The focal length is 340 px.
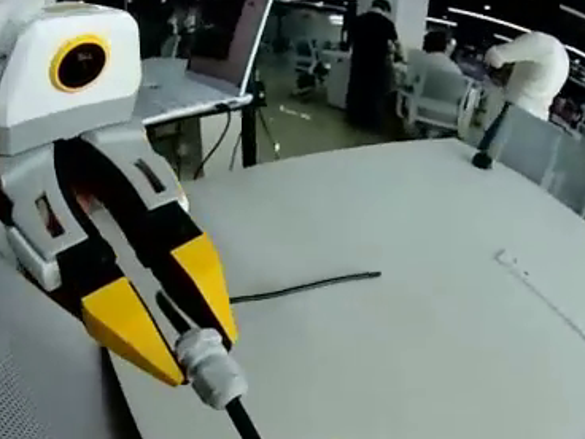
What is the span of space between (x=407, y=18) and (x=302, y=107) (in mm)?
2746

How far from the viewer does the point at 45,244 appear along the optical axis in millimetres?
107

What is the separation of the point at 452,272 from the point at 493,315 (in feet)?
0.305

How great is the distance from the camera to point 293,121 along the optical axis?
3696 mm

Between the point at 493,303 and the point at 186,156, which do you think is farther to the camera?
the point at 186,156

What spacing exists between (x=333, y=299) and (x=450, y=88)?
9.058 ft

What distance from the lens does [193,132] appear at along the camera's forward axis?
6.730 ft

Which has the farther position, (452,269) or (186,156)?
(186,156)

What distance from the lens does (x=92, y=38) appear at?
0.112 m

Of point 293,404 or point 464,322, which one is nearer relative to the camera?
point 293,404

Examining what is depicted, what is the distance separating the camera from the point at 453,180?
2.545ft

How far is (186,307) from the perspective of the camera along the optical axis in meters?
0.139

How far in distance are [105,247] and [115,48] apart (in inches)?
3.64

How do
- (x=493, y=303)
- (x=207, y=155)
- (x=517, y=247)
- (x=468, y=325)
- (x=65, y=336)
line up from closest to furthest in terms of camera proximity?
1. (x=65, y=336)
2. (x=468, y=325)
3. (x=493, y=303)
4. (x=517, y=247)
5. (x=207, y=155)

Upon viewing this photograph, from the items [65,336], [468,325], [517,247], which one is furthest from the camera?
[517,247]

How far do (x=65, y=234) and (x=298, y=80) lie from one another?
474.2cm

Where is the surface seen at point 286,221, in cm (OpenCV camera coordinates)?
(-0.8, 0.4, 52.5)

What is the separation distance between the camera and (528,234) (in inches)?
23.97

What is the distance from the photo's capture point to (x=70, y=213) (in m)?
0.120

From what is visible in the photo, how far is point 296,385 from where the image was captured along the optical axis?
11.40 inches

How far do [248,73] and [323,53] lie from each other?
13.255 feet

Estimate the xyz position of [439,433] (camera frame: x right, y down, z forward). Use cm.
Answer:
(14.6, 19.4, 25.0)

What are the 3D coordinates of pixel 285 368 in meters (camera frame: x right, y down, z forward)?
(-0.006, 0.144, 0.305)
